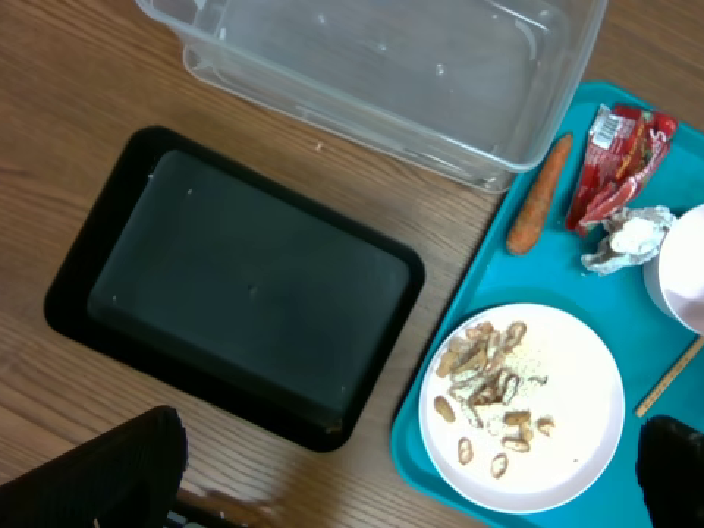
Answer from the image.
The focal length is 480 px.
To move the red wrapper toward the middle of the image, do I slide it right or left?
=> left
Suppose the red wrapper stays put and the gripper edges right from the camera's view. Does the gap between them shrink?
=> yes
